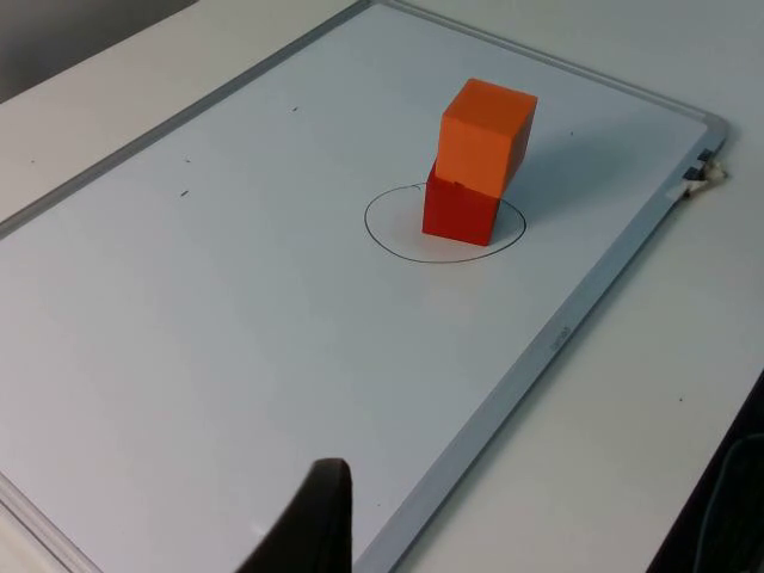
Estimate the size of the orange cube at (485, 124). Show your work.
Actual span ≈ 6.9 cm
Edge pixels: (468, 187), (497, 86)
Apparent span = √((497 - 468)² + (187 - 86)²) = 105 px
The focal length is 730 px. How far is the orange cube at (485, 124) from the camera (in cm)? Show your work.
Distance = focal length · actual span / apparent span = 730 · 6.9 / 105 = 48.0 cm
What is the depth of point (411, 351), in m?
0.473
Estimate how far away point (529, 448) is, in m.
0.433
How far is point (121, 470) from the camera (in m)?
0.418
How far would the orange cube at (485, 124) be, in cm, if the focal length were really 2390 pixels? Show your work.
Distance = focal length · actual span / apparent span = 2390 · 6.9 / 105 = 157.1 cm
